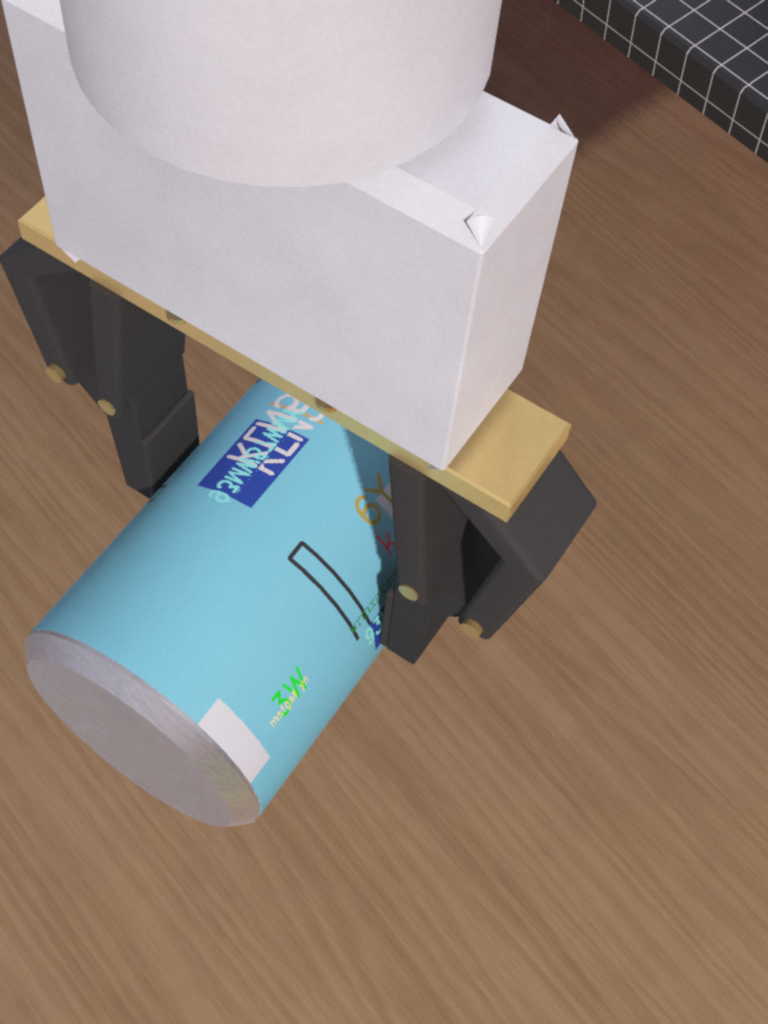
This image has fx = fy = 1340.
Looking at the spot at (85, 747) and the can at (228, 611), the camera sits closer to the can at (228, 611).
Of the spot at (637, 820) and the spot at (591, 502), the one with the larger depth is the spot at (637, 820).
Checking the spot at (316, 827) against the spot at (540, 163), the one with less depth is the spot at (540, 163).
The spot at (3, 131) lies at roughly 1864 mm from the camera.
